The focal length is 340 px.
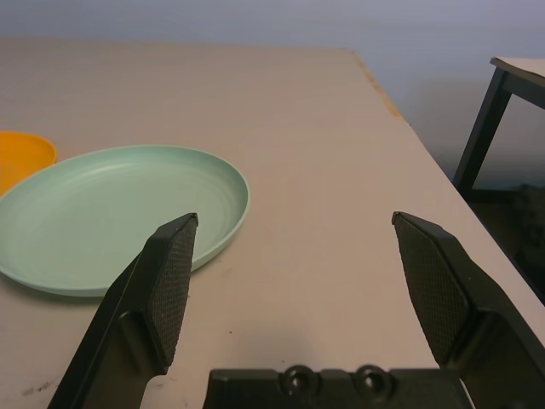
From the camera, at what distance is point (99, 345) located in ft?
0.234

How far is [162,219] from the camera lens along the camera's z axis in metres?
0.268

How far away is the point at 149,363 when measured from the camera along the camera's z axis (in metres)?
0.087

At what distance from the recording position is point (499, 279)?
0.747ft
